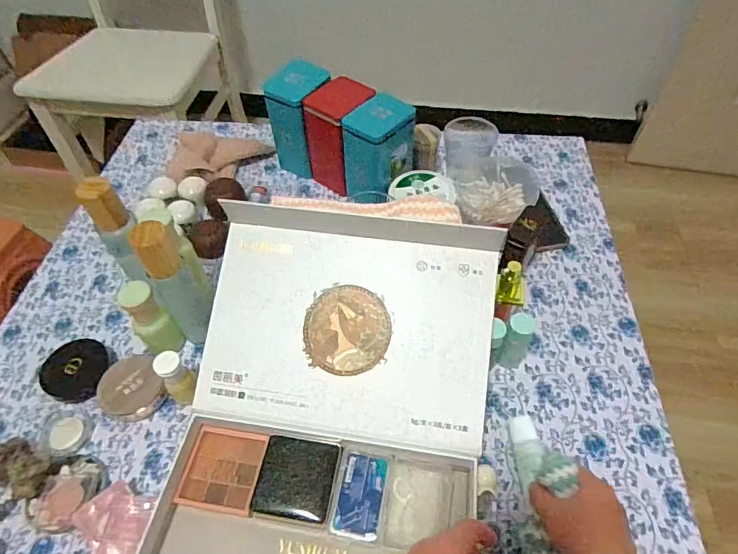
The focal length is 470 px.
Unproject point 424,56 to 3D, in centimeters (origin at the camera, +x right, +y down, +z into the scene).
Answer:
(23.7, -93.6, 201.5)

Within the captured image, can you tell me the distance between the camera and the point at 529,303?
0.599 meters

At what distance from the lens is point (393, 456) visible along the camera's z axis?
45.4 cm

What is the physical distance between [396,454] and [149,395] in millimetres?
276

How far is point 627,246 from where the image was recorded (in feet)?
4.794

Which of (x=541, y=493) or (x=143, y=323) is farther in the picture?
(x=143, y=323)

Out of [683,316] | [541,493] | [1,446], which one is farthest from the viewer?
[683,316]

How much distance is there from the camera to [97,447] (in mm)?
495

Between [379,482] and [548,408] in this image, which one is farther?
[548,408]

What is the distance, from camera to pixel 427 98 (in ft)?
6.985

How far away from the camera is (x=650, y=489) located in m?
0.463

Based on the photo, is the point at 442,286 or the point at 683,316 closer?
the point at 442,286

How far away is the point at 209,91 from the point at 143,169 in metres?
0.788

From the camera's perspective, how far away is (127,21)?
59.20 inches

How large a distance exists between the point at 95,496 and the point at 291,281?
0.896 ft

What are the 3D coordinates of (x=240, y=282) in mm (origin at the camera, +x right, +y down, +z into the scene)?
(-134, 6, 495)

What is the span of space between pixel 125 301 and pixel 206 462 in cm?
18.1

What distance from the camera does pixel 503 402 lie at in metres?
0.519

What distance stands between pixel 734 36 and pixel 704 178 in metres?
0.407

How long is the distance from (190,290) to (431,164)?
40.4 cm

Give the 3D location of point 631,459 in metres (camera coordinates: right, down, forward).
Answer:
(0.266, 0.184, 0.480)

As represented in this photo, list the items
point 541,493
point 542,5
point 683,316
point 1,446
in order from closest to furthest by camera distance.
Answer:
point 541,493, point 1,446, point 683,316, point 542,5

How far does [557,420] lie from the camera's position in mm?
507
